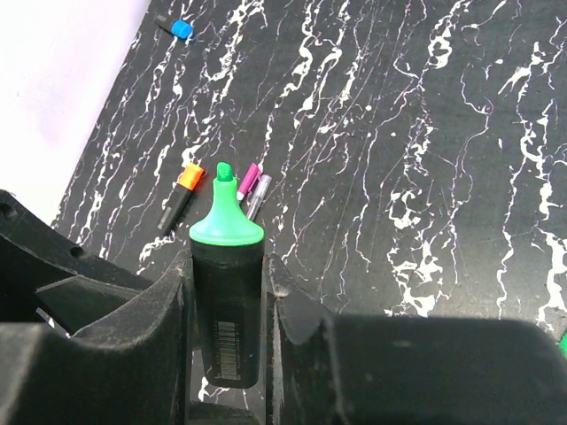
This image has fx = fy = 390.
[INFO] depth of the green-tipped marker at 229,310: 6 in
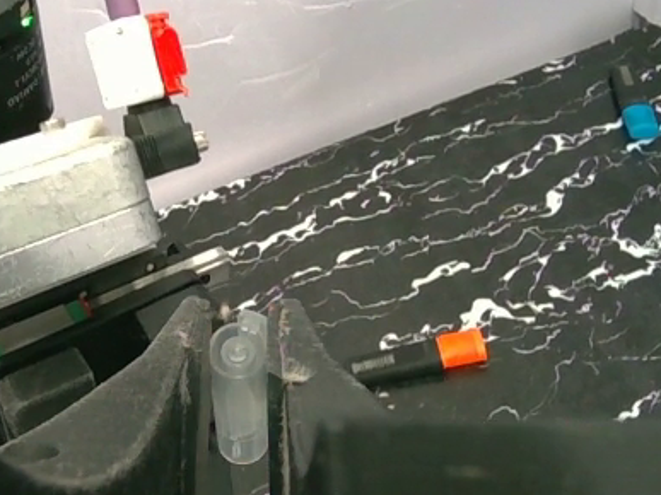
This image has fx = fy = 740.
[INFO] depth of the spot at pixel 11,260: 5 in
